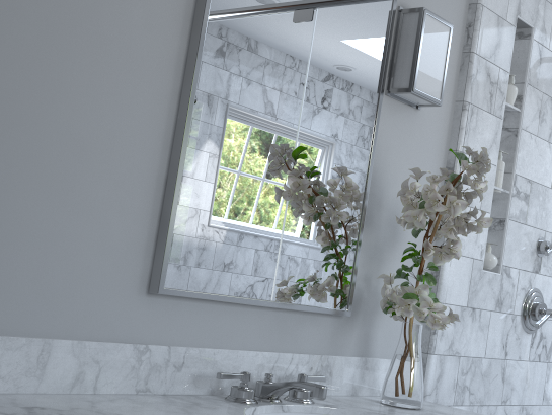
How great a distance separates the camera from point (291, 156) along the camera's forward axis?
2.29m

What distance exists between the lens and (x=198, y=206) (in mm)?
2072

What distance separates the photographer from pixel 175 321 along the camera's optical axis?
2.08 metres

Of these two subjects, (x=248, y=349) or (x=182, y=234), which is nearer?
(x=182, y=234)

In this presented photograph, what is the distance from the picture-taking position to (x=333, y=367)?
2.47 meters

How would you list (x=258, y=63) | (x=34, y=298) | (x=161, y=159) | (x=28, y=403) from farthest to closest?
(x=258, y=63) > (x=161, y=159) > (x=34, y=298) > (x=28, y=403)

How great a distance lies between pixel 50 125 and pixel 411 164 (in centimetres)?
124

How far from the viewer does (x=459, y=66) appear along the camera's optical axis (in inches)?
113

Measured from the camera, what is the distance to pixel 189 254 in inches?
81.2

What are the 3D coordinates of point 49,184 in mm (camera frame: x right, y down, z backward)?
(-450, -46, -1823)

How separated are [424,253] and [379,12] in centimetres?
69

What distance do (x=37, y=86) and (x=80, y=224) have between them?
11.5 inches

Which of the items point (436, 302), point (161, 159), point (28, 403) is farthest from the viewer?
point (436, 302)

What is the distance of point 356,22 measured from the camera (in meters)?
2.44

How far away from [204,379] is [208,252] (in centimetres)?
30

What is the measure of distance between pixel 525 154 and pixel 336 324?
4.05 meters

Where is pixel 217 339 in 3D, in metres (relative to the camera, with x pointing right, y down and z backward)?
(-0.14, 0.32, -2.17)

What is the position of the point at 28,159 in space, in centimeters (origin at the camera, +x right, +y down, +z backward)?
(-48, -9, -179)

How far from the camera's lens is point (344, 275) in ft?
8.10

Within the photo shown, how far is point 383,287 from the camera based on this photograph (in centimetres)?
255

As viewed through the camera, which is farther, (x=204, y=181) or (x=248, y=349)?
(x=248, y=349)

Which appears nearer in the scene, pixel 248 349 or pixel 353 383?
pixel 248 349

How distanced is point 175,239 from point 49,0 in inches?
22.6
